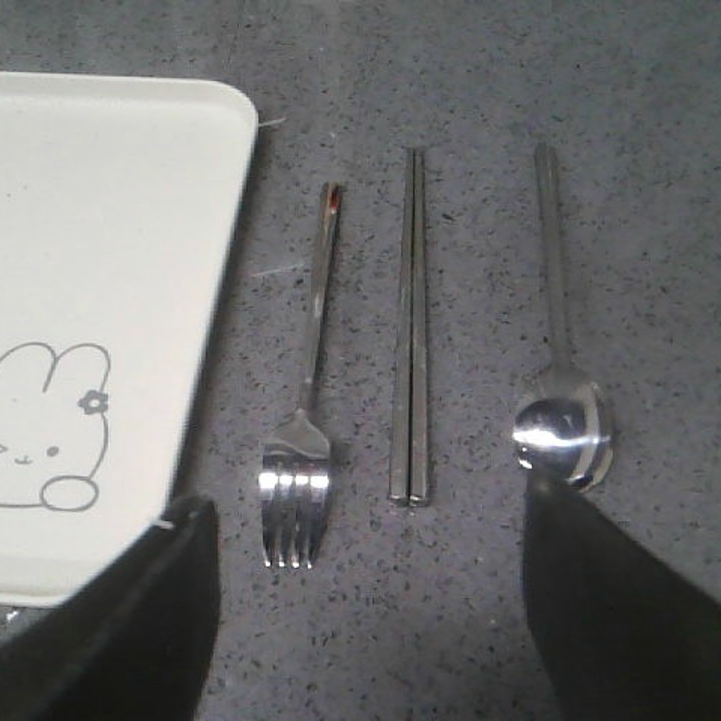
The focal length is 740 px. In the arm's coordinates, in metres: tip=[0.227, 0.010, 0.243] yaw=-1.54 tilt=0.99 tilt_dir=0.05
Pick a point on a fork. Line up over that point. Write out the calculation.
Fork: pixel (296, 454)
Spot straight below the gripper: (400, 712)
Offset right in the image ≈ -0.033 m
Offset up in the image ≈ 0.083 m
Image right, in the arm's axes = (cos(yaw), sin(yaw)) = (cos(-1.54), sin(-1.54)) = (0.031, -1.000)
Image up, in the arm's axes = (-sin(yaw), cos(yaw)) = (1.000, 0.031)
Move = offset right * image right + offset up * image up = -0.033 * (0.031, -1.000) + 0.083 * (1.000, 0.031) = (0.082, 0.036) m
Goal = tip + move = (0.227, 0.010) + (0.082, 0.036) = (0.309, 0.046) m
Length of the move = sqrt(0.082^2 + 0.036^2) = 0.090 m
Lined up to begin with (within 0.02 m)? 0.090 >= 0.02, so no
